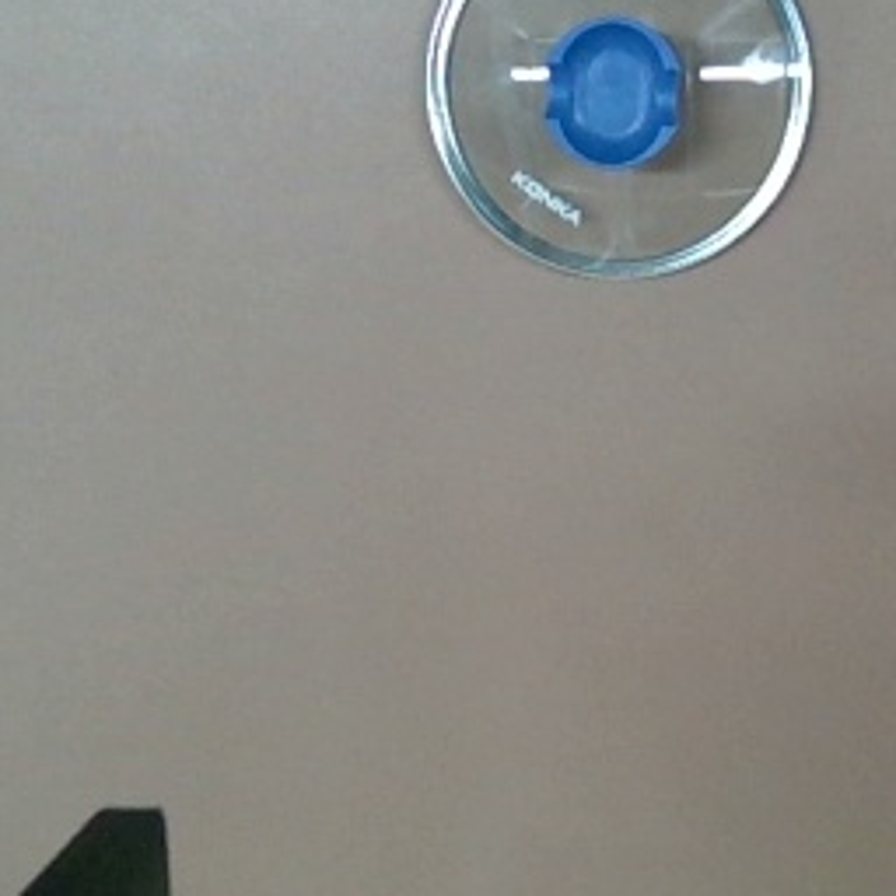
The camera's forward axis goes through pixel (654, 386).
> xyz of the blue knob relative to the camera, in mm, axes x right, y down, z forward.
[-15, -128, 559]
